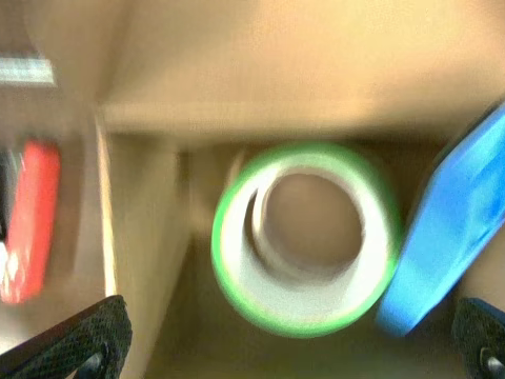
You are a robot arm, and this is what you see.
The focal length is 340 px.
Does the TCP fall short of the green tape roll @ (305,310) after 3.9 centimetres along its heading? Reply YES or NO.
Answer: YES
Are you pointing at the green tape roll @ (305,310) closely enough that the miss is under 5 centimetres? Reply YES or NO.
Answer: NO
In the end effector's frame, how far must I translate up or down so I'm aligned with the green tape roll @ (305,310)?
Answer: 7.0 centimetres down
